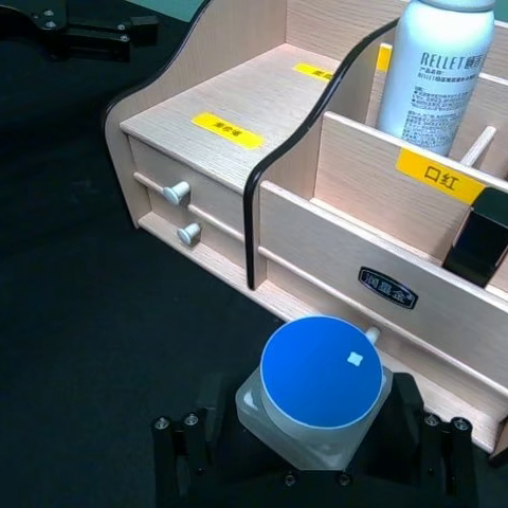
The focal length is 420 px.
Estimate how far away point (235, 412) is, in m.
0.221
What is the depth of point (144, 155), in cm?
26.1
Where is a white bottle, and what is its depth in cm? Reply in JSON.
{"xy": [445, 36], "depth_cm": 18.0}
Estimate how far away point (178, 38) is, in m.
0.555
